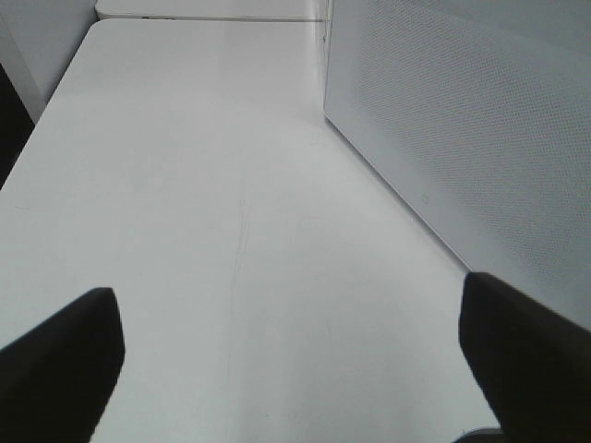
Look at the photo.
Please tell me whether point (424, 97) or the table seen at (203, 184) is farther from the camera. The table seen at (203, 184)
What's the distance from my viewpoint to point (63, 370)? Approx. 9.3 centimeters
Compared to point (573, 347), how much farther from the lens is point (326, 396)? Approx. 26.5 centimeters
